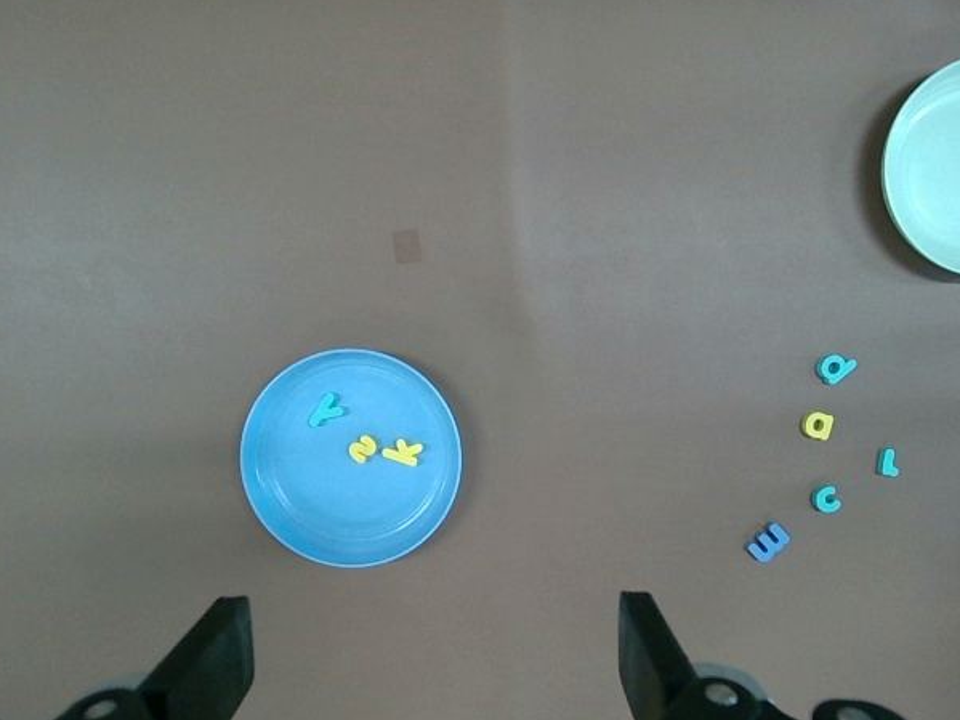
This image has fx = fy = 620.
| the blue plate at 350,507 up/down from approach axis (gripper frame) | Down: 101 millimeters |
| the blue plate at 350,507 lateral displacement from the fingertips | Left: 109 millimeters |
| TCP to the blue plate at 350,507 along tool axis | 407 millimeters |
